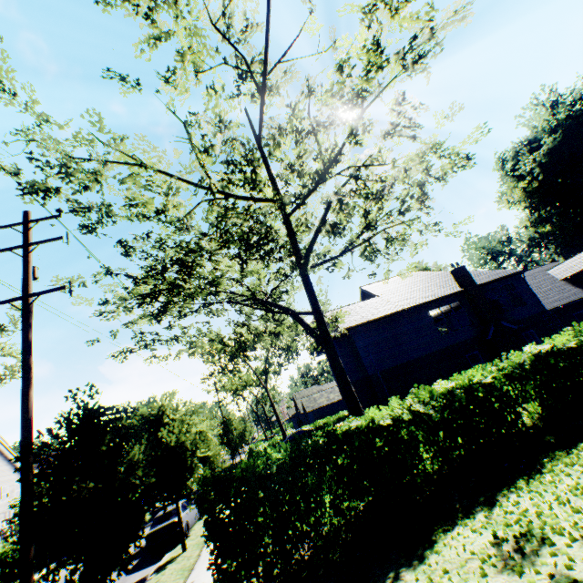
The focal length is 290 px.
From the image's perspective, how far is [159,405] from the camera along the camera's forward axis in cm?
1530

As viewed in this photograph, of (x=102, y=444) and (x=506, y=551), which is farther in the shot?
(x=102, y=444)

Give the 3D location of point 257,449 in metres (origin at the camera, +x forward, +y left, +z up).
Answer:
(35.06, 4.11, -19.01)

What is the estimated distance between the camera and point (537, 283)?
26562 mm

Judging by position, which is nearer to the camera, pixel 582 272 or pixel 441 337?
pixel 441 337

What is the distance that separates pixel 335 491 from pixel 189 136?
10306 mm

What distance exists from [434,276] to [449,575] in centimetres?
2420

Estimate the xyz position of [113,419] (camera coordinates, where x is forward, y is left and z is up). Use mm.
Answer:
(9016, 5508, -3958)

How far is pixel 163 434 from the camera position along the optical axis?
1509 cm

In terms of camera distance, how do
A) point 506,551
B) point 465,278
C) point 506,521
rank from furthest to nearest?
point 465,278, point 506,521, point 506,551

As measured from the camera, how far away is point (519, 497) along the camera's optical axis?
6426mm

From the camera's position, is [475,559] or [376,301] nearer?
[475,559]

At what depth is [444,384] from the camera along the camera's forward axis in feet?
31.0

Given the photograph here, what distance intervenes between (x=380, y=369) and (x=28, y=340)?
17.9 metres

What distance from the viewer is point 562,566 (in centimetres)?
439

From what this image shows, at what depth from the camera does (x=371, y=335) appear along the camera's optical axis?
20453 mm

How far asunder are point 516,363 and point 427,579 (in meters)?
7.99

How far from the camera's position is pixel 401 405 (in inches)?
383

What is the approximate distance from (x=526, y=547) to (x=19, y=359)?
27563mm

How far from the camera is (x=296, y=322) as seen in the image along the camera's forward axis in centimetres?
1360

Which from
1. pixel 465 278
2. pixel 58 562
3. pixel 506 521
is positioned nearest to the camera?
pixel 506 521

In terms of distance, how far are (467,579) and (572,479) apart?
347 centimetres

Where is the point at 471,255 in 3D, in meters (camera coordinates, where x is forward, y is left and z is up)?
(71.81, -44.32, 8.86)
